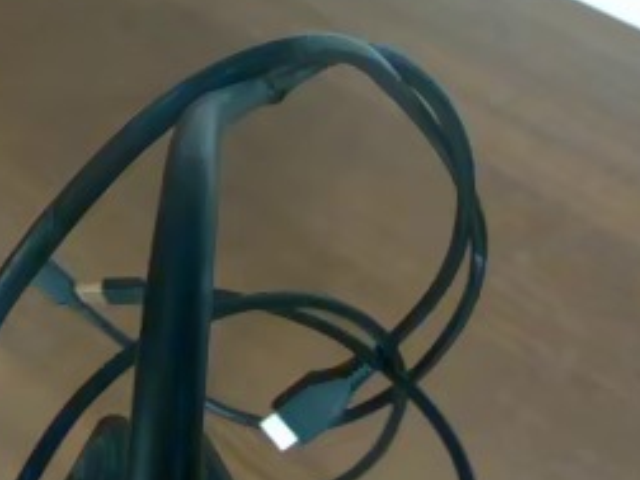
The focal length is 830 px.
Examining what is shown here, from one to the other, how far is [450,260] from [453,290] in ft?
0.07

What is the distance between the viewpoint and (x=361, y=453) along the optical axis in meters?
0.51

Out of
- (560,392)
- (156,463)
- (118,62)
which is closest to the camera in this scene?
(156,463)

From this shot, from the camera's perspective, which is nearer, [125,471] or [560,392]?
[125,471]

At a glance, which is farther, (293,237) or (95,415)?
(293,237)

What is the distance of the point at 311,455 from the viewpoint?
504 mm

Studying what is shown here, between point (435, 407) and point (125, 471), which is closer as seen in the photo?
point (125, 471)

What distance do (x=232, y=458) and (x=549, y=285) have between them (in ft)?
0.73

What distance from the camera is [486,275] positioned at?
55.0 cm

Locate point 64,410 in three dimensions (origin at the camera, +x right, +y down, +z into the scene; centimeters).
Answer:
(-15.3, 10.3, 48.7)

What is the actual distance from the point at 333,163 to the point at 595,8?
0.737 feet

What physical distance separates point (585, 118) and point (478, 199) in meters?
0.10

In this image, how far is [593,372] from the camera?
537 mm

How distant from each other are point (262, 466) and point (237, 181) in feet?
0.60

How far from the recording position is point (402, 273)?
54.6 cm

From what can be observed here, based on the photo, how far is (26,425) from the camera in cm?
49.1

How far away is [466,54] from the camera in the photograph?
60.2 cm

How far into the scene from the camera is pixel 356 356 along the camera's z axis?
50.7 centimetres

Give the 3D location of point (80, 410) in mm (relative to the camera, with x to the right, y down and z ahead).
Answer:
(-144, 103, 489)

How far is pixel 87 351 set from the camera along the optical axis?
0.51 meters

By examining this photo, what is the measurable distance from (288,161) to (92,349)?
7.09 inches

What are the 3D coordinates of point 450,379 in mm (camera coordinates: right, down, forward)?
(75, 83, 527)

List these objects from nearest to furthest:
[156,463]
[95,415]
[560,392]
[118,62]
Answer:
[156,463] < [95,415] < [560,392] < [118,62]
